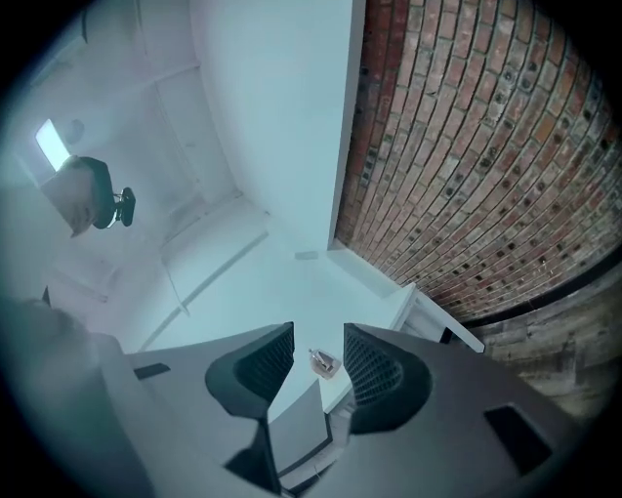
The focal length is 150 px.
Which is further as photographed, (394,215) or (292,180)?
(292,180)

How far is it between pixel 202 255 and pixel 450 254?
2.035 metres

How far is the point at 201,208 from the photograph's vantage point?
5.456 feet

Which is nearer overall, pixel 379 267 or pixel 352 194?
pixel 352 194

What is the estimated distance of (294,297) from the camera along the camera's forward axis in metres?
1.194

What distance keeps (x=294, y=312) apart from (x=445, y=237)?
1.124m

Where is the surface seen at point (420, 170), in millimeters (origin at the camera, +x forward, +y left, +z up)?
(478, -446, 327)

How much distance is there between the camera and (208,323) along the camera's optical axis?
1066 mm

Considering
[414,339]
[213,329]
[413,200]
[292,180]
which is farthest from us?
[213,329]

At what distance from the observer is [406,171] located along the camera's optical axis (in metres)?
0.527

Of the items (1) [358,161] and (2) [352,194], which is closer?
(1) [358,161]

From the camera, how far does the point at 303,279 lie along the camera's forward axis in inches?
50.27

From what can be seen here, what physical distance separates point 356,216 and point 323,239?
346 millimetres

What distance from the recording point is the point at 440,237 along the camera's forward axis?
0.576 m

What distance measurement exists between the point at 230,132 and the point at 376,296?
1.866m

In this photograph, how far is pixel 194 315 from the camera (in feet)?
3.589

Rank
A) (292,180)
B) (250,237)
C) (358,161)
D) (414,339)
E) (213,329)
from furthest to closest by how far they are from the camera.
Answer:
1. (250,237)
2. (213,329)
3. (292,180)
4. (358,161)
5. (414,339)

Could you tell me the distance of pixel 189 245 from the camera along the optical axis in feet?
4.747

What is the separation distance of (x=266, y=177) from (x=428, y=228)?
1211 millimetres

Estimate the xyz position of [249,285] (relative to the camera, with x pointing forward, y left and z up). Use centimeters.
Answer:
(125.5, 55.7, -32.9)

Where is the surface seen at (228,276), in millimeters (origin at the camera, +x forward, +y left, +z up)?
(1304, 790, -265)

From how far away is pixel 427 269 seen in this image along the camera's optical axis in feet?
2.464

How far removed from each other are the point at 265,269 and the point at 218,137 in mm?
1537
